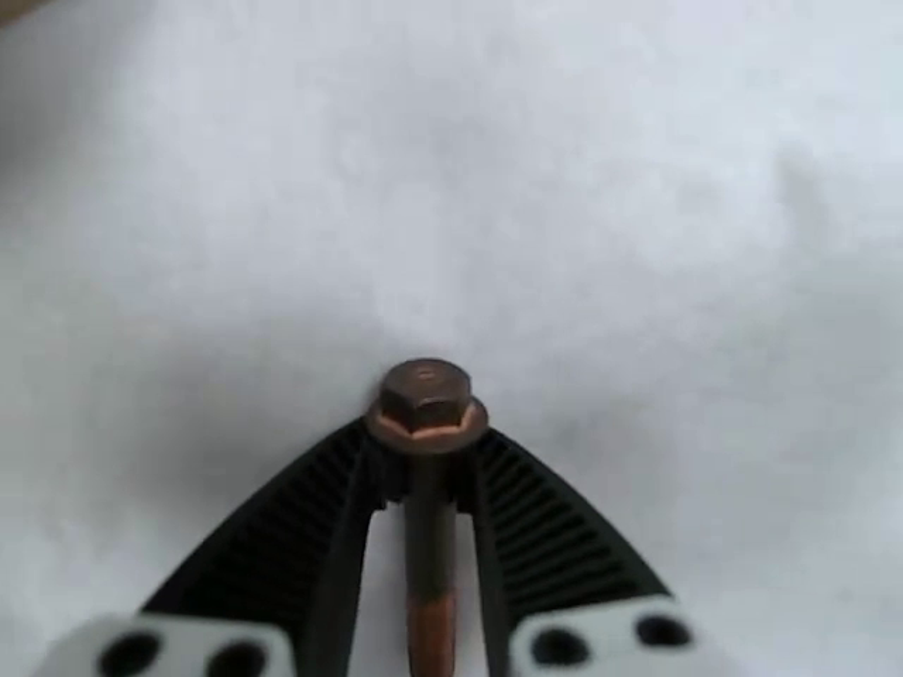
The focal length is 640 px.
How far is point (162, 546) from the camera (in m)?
0.149
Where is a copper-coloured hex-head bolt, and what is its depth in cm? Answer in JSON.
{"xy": [425, 412], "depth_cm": 11.6}
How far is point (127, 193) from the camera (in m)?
0.118
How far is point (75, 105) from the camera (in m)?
0.112
